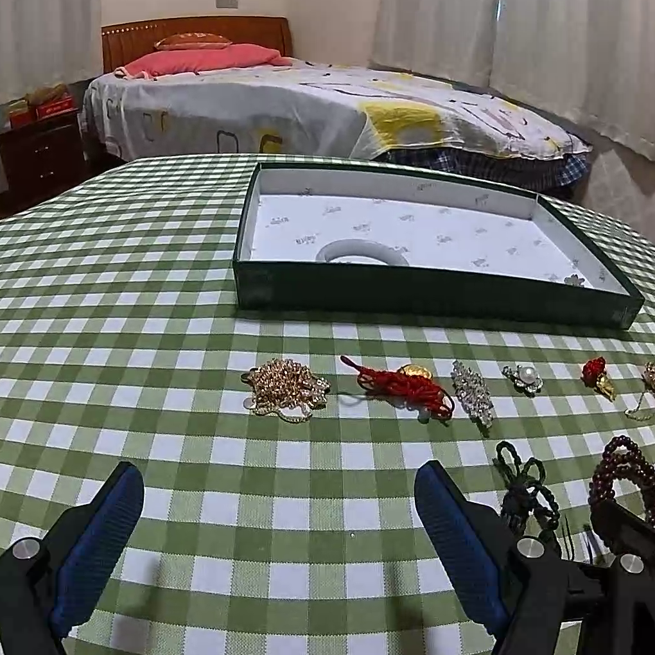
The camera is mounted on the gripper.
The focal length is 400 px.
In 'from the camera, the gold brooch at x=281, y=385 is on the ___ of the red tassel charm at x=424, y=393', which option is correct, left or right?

left

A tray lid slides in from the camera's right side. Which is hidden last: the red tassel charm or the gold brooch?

the gold brooch

